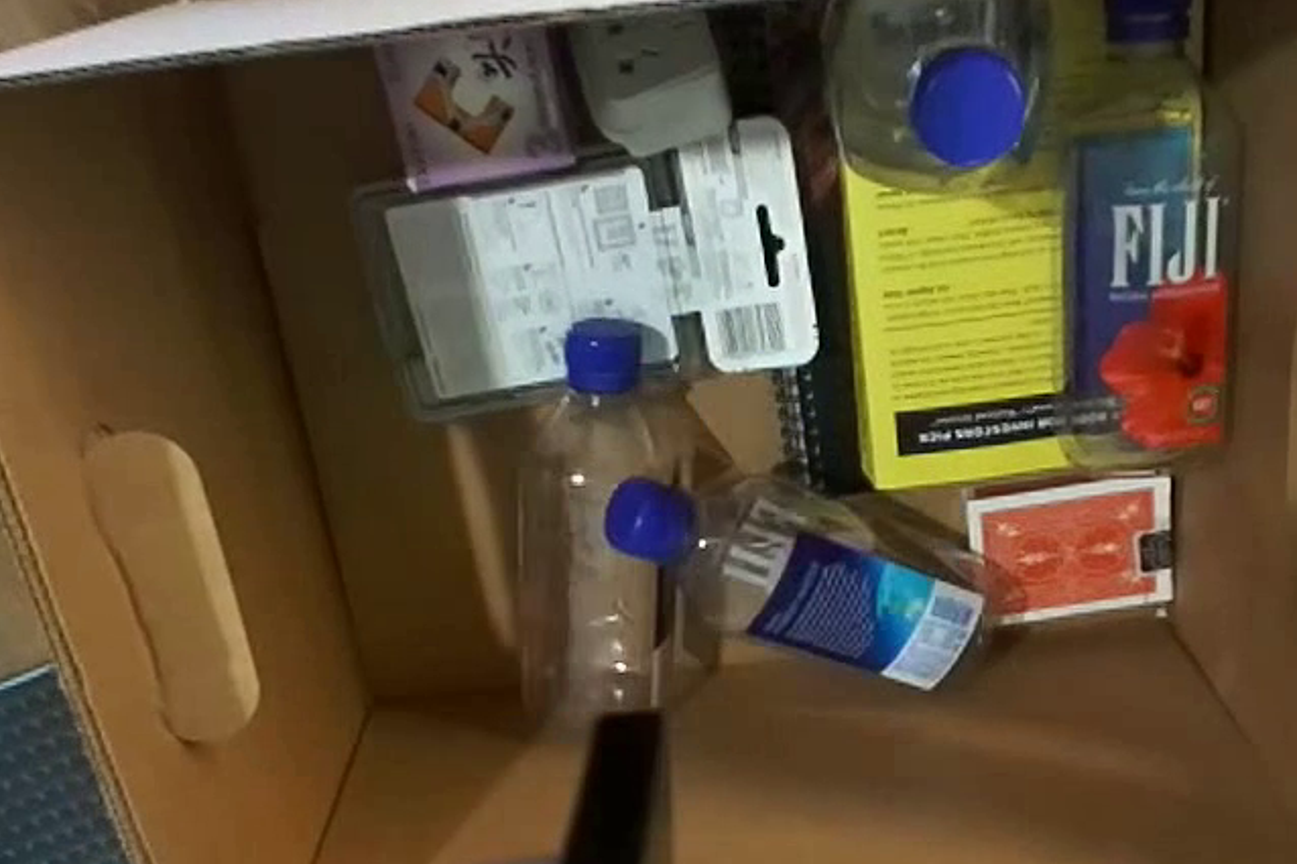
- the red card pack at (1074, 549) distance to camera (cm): 68
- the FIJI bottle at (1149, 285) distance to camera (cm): 53
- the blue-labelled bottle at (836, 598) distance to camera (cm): 63
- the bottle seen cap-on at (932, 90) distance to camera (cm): 39
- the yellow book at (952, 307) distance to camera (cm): 60
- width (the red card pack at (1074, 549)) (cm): 9
